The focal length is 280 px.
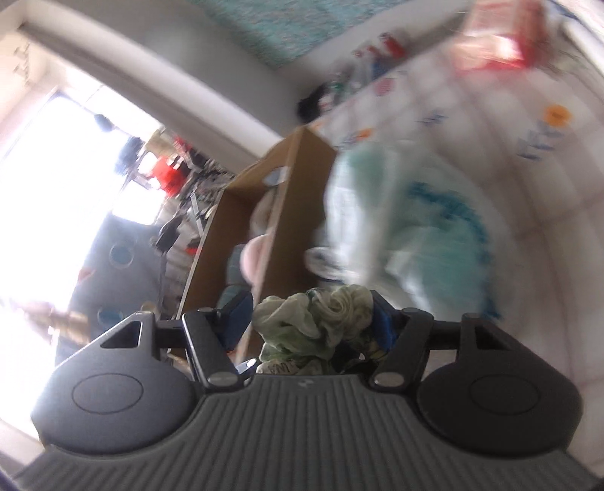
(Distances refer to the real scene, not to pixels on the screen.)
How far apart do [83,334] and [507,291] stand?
205.5 cm

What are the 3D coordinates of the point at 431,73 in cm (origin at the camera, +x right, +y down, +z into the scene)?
(22.9, -29.4, 41.8)

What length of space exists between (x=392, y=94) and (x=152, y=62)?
5.475 ft

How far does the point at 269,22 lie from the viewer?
5.168 ft

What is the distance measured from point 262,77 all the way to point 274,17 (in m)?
0.491

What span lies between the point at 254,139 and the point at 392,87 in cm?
157.4

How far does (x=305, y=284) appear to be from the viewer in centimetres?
33.9

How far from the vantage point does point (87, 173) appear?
2.300m

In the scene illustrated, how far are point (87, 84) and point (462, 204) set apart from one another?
356.2 centimetres

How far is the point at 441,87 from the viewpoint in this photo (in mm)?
386

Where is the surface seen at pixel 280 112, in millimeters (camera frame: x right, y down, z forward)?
(-185, -880, 1912)

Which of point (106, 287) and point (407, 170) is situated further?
point (106, 287)

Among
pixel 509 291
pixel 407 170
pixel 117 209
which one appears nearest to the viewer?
pixel 509 291

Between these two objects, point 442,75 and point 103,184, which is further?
point 103,184

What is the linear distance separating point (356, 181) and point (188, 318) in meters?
0.223

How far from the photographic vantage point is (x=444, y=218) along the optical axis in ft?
0.730

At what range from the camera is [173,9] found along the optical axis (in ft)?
4.690

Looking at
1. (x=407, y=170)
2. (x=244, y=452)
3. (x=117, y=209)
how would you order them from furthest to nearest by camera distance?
(x=117, y=209) → (x=407, y=170) → (x=244, y=452)

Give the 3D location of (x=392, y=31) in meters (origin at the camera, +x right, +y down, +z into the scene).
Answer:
(0.575, -1.359, 1.467)

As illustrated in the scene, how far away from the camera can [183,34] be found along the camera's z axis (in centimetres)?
146.6

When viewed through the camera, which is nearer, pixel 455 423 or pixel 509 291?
pixel 455 423

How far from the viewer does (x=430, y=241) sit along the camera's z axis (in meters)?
0.211

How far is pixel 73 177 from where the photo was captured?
2181 mm
